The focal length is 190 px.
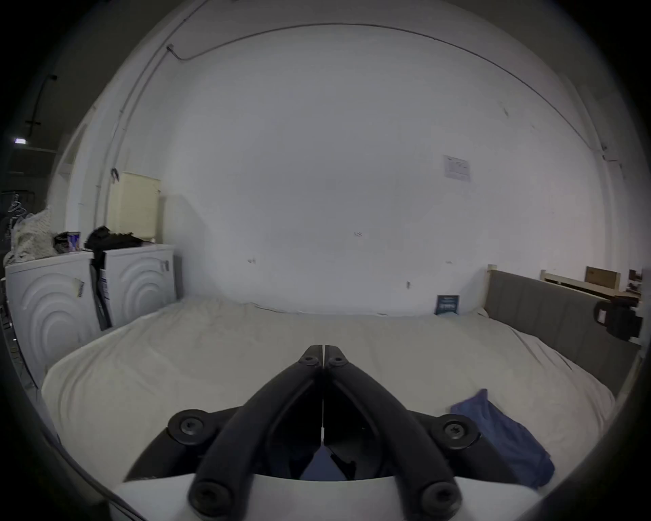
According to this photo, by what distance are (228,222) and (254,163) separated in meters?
0.422

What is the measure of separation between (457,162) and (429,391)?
1.352 meters

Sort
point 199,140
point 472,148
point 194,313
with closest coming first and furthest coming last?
point 194,313
point 472,148
point 199,140

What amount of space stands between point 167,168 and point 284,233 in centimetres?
128.9

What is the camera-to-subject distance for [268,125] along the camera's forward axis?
1.076 m

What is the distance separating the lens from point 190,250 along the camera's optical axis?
1.216 metres

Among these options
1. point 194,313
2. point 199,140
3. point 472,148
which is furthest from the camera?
point 199,140

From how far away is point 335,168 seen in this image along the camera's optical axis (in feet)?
3.559

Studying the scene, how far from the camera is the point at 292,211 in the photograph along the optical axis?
3.711 feet

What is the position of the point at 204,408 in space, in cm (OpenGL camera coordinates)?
(-29.6, -35.8, -31.7)

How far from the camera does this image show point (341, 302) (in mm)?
1157

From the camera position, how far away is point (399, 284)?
1.126 meters

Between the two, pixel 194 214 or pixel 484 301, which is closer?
pixel 484 301

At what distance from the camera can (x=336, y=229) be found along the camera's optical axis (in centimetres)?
112.3

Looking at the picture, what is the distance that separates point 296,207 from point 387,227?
1.827 ft

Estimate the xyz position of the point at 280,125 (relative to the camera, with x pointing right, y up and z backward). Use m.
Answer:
(-0.305, 0.918, -1.071)

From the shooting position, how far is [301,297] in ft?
3.847

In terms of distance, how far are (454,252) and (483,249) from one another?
265 mm

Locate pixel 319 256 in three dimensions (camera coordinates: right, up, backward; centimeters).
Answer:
(-3.7, 2.7, -114.4)

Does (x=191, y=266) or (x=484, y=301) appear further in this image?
(x=191, y=266)

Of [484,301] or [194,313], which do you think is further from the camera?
[484,301]

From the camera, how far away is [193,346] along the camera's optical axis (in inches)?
21.92

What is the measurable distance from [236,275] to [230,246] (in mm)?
203
